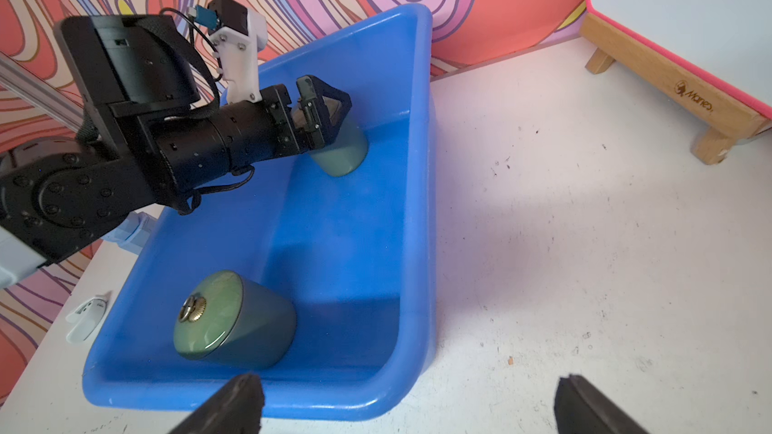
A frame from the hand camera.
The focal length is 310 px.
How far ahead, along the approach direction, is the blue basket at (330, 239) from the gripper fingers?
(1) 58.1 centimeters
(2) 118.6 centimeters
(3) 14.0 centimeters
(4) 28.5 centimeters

4

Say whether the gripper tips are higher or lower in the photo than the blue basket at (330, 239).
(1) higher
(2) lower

2

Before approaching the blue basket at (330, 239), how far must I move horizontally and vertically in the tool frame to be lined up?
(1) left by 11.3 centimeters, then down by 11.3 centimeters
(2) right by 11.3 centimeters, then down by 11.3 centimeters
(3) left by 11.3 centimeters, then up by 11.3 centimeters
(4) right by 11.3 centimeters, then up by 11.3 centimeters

1

